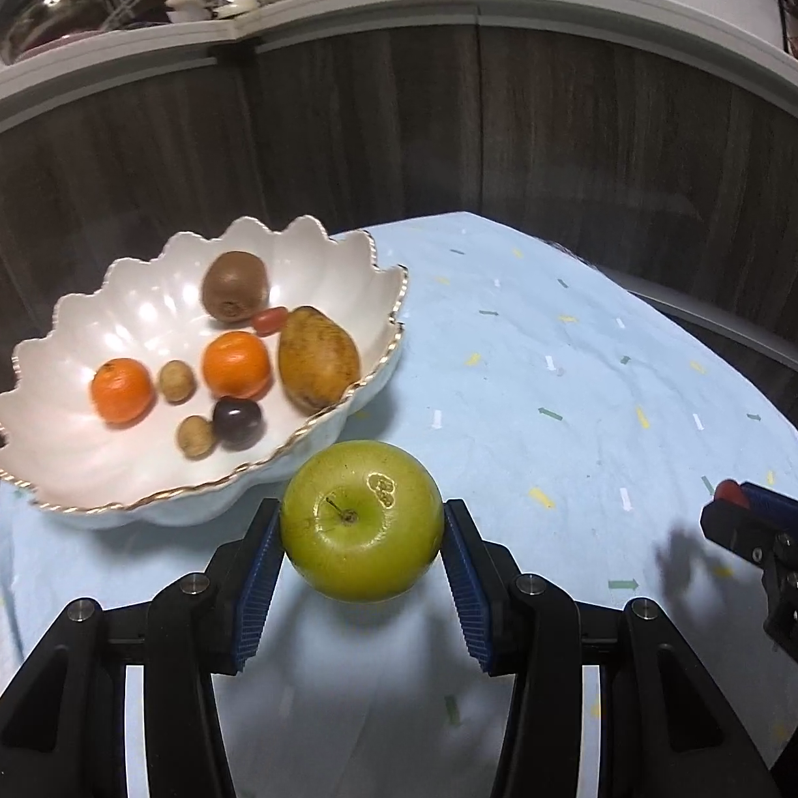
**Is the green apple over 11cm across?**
no

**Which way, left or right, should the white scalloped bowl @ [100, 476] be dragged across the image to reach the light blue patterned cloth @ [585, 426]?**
right

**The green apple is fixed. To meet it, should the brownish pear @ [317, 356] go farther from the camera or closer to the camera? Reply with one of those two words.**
closer

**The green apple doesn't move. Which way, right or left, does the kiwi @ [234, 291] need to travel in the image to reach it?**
right

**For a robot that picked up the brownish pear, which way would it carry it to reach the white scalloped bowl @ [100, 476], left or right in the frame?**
left

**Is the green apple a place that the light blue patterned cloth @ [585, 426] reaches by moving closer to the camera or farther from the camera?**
closer

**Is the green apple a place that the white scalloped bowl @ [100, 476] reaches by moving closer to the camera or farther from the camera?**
closer

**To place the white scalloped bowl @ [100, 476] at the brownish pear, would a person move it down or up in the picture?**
up

